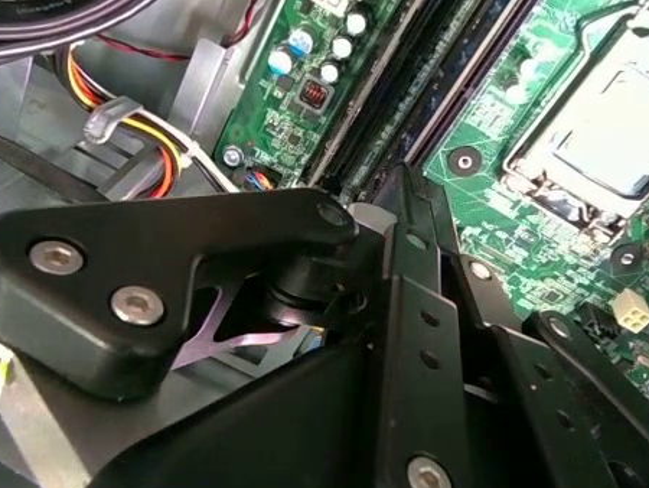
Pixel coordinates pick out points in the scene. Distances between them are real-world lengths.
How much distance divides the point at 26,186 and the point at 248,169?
0.079 meters

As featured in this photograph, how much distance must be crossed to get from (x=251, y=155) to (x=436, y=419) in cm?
15.9

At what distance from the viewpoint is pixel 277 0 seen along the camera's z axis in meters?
0.191

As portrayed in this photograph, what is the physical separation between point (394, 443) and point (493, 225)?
0.163 metres

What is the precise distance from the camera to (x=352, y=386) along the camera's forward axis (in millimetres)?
81

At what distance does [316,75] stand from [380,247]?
0.088 meters

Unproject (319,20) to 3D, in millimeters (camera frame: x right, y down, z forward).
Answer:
(-1, -71, 181)

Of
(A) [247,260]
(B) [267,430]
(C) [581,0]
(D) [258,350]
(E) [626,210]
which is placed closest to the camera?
(B) [267,430]

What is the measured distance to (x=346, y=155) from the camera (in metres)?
0.206

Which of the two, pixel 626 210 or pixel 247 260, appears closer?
pixel 247 260

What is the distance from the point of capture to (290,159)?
0.705 ft

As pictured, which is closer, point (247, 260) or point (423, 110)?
point (247, 260)

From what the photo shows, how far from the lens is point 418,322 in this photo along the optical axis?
91mm

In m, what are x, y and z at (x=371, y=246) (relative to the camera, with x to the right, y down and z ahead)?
(0.010, 0.000, 0.121)

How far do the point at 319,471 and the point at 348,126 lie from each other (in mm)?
136

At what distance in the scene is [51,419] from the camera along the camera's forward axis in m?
0.070

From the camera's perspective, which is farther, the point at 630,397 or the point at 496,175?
the point at 496,175

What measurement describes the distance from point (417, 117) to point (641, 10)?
0.075 m

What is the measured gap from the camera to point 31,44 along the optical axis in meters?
0.143

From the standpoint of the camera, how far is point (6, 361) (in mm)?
75

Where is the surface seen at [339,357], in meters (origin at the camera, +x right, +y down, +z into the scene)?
(0.002, 0.017, 0.086)

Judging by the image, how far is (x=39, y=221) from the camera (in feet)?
0.264

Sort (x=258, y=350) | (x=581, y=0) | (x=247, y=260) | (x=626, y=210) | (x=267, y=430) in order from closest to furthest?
(x=267, y=430)
(x=247, y=260)
(x=581, y=0)
(x=626, y=210)
(x=258, y=350)
